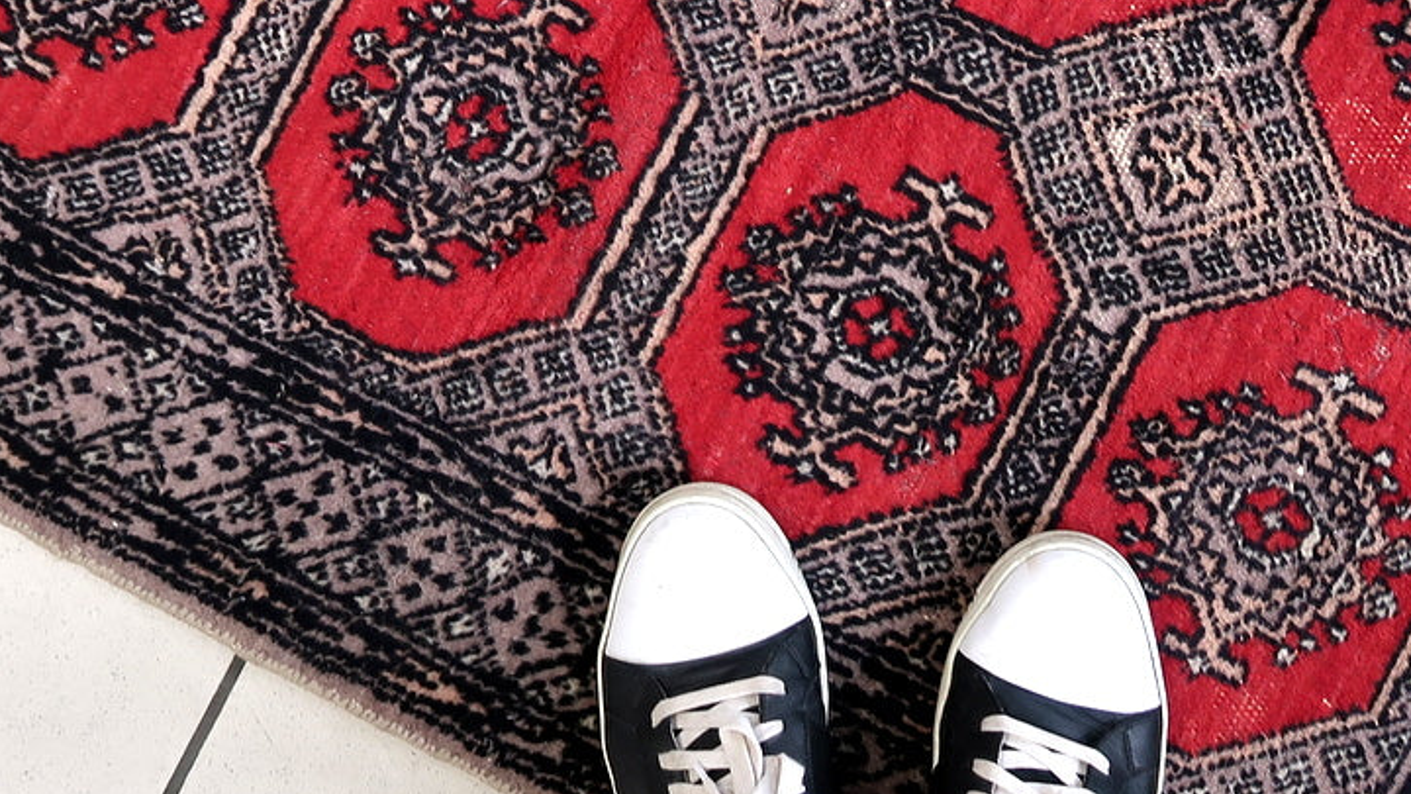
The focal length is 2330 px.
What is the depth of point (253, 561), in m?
1.14
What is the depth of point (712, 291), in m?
1.14
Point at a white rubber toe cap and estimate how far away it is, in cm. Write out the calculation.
Position in the image: (702, 579)
Endpoints: (602, 634), (782, 540)
Apparent size = sqrt((782 - 602)^2 + (634 - 540)^2) = 203 px
Actual size ≈ 9.9 cm
Distance = focal length * actual size / apparent size = 2330 * 9.9 / 203 = 113.6 cm
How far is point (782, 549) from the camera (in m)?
1.14
